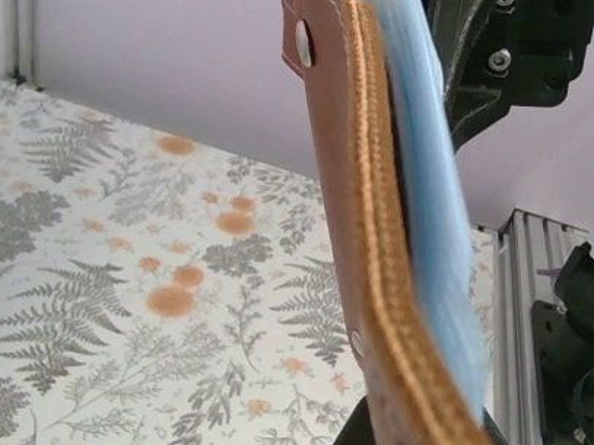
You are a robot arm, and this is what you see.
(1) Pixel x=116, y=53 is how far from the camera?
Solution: About 912 mm
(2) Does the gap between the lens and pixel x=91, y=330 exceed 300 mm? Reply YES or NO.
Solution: YES
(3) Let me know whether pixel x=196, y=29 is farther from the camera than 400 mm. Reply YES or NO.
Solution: YES
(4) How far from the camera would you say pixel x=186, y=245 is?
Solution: About 685 mm
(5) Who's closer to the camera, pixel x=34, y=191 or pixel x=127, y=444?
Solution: Pixel x=127, y=444
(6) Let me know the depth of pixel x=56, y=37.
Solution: About 923 mm
